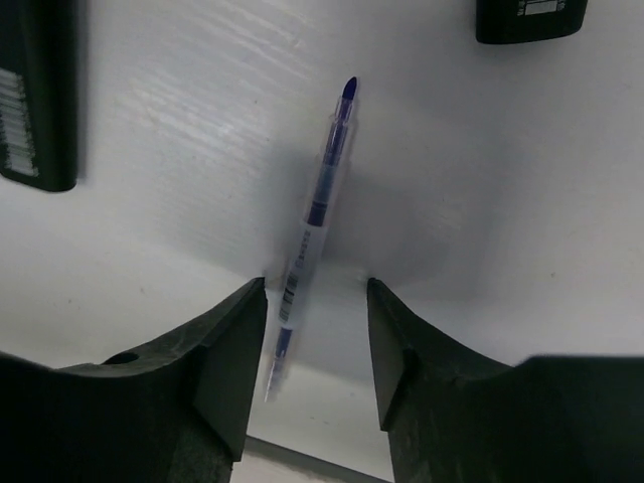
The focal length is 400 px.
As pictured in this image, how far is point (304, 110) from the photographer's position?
0.381 ft

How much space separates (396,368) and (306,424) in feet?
0.46

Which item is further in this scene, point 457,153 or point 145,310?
point 145,310

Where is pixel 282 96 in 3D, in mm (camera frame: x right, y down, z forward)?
(-14, -41, 115)

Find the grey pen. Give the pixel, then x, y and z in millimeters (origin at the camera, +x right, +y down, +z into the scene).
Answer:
(316,215), at (-5, -8, 133)

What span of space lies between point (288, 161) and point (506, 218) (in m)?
0.07

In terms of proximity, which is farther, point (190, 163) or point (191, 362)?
point (190, 163)

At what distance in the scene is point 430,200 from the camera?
0.13m

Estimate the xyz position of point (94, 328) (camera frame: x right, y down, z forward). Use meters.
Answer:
(-0.107, 0.041, 0.177)

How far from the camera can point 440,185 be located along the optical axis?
125 mm

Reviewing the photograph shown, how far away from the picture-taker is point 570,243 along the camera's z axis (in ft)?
0.43

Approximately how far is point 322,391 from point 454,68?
14.7cm

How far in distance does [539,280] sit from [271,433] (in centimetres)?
15.4

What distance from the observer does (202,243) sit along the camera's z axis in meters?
0.14

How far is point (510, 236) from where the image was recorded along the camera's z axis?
13.2cm

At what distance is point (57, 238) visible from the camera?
0.15 m

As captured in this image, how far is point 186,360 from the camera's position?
0.245 feet

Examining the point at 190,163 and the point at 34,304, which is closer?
the point at 190,163
